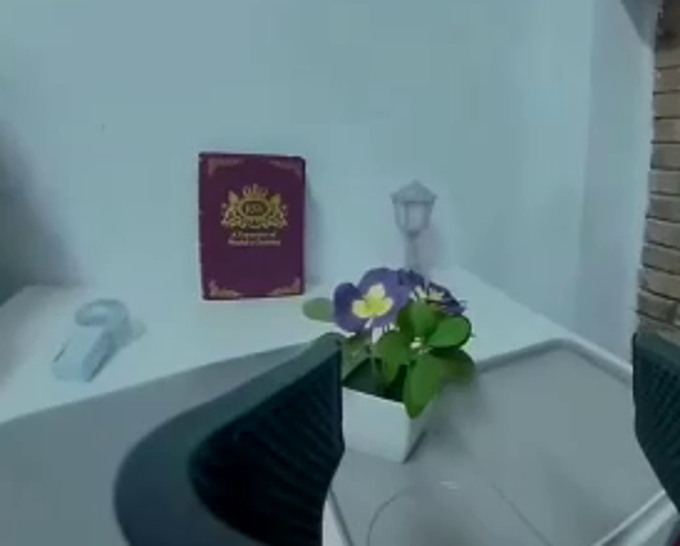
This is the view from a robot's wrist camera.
**Question:** What's the range from the camera to the flower at [395, 351]?
**Answer:** 248 millimeters

**Question:** Camera-to-point at [375, 398] range?
**Answer:** 268 millimeters

**Question:** Quick one: how much further out is the point at [621, 308] than the point at [204, 16]?
**Answer:** 183 millimeters

